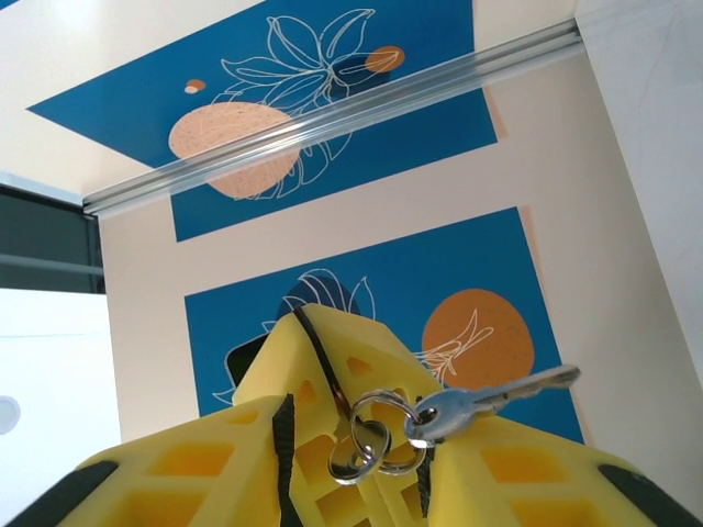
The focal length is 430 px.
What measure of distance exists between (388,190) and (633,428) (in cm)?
48.8

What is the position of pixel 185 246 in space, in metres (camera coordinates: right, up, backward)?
(-0.317, 0.030, -0.837)

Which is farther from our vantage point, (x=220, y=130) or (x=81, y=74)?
(x=220, y=130)

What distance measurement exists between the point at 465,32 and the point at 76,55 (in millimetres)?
521

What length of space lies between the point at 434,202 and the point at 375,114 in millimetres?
186

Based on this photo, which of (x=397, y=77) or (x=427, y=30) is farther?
(x=397, y=77)

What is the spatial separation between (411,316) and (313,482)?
590 millimetres

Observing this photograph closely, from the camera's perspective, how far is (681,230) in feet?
1.451

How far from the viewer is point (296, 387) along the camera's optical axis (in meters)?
0.095

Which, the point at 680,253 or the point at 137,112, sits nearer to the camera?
the point at 680,253

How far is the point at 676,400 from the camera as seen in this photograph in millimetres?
555

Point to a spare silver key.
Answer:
(494, 395)

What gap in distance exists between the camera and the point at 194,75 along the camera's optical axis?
1.957 ft

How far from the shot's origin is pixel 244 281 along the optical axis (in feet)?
2.582

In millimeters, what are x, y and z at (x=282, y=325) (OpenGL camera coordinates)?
(-16, -16, -105)

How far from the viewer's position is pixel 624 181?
0.608 meters

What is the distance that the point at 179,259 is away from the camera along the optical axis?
0.838 metres

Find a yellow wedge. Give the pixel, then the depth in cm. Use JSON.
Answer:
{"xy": [288, 368], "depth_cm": 9.6}

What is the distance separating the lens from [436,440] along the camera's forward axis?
0.074 m
